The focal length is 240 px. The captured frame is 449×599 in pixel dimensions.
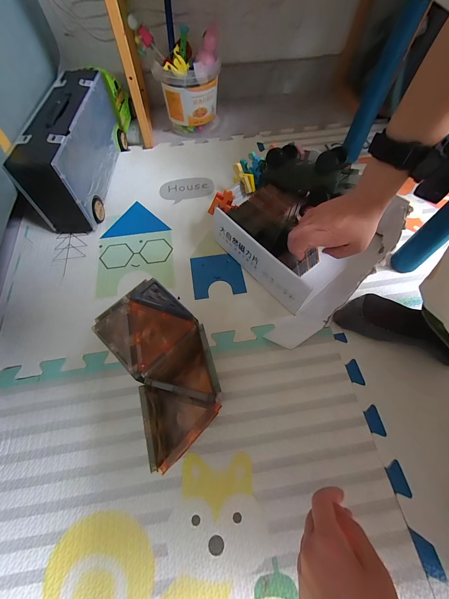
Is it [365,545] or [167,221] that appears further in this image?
[167,221]

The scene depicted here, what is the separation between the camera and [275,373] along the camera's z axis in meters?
0.390

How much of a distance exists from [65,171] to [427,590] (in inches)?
29.84

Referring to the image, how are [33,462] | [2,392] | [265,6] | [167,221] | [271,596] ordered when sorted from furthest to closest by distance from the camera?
[265,6] > [167,221] > [2,392] > [33,462] > [271,596]

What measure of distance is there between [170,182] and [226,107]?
0.390 metres

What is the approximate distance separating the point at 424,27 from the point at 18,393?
1.113 meters

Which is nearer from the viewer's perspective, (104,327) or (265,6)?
(104,327)

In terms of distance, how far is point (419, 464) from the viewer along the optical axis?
13.43 inches

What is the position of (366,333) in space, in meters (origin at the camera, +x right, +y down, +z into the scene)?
(0.242, 0.057, 0.414)

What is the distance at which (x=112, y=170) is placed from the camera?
1.940 ft

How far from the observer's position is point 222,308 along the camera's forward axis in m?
0.447

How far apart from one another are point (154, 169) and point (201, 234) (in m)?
0.240

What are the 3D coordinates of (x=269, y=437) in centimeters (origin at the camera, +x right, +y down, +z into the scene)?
(6.6, 20.0, 35.3)

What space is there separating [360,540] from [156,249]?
1.647 feet

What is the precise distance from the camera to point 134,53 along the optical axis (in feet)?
2.074

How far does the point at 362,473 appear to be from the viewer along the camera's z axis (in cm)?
33.3

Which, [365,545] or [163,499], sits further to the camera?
[163,499]

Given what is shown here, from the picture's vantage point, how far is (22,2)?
0.475m

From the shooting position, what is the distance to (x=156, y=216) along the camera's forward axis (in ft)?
1.796

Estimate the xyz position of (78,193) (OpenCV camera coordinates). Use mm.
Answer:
(-274, -200, 443)

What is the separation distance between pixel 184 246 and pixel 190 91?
0.417 meters

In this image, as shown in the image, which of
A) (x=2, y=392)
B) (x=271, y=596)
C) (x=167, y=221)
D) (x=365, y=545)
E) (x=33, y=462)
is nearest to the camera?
(x=365, y=545)

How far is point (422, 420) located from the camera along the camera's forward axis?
36.3 centimetres
